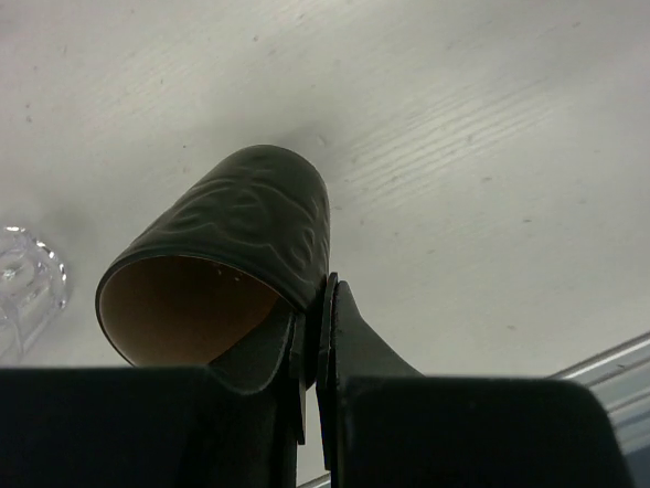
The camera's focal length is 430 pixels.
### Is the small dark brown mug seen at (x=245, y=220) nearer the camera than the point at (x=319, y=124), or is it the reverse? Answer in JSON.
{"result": "small dark brown mug seen at (x=245, y=220)"}

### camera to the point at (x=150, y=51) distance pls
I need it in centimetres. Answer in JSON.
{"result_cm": 20.1}

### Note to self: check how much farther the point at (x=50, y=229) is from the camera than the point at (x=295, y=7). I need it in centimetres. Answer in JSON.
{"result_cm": 4.2}

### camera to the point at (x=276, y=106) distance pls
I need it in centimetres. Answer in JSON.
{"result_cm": 21.1}

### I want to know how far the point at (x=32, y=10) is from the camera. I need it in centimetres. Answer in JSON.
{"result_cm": 19.4}

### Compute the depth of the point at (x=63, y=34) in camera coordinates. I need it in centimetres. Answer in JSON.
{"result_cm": 19.8}

